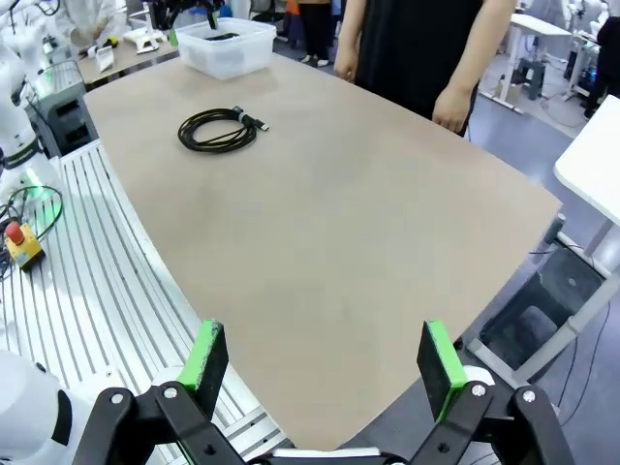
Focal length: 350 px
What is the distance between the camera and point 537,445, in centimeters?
6.5
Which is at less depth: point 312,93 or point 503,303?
point 312,93
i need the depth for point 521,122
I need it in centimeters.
257.3
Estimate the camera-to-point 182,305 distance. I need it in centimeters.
56.1
